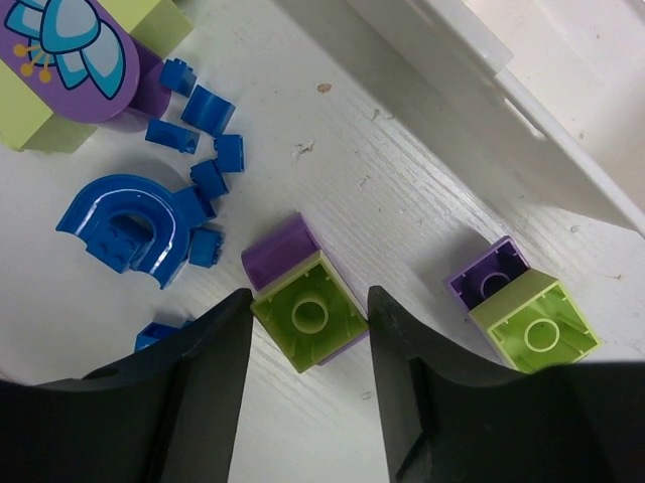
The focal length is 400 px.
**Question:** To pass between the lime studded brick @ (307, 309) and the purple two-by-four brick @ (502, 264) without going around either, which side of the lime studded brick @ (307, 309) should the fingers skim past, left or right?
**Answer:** Right.

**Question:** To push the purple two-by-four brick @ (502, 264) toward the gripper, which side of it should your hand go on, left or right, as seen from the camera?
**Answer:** Right.

